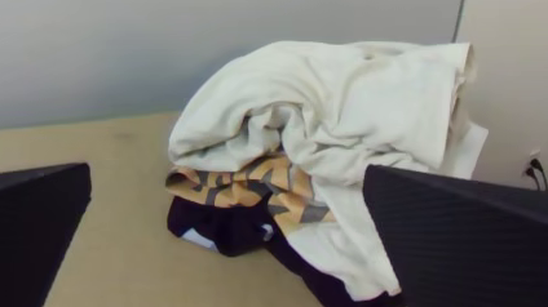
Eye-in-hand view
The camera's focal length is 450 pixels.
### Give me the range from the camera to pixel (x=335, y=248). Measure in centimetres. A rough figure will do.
34 cm

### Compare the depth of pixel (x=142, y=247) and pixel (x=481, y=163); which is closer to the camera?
pixel (x=142, y=247)

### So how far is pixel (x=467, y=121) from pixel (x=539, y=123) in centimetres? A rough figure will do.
93 cm

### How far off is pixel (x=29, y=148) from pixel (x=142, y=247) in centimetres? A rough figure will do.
22 cm

